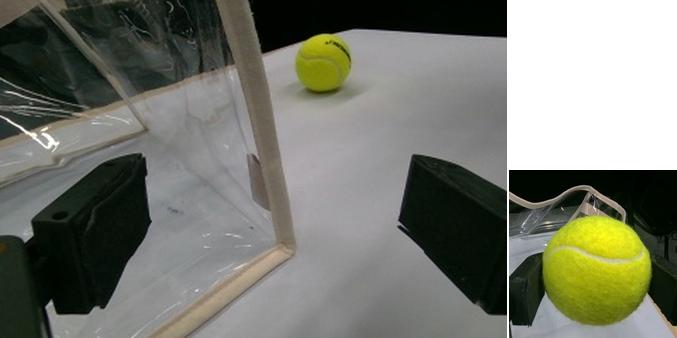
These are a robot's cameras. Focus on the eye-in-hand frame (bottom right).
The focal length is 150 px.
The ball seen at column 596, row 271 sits 6.8 centimetres from the camera.
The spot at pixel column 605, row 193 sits 142.0 centimetres from the camera.
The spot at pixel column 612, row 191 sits 143.9 centimetres from the camera.
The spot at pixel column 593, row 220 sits 8.1 centimetres from the camera.
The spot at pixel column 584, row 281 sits 6.9 centimetres from the camera.
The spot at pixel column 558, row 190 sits 119.9 centimetres from the camera.
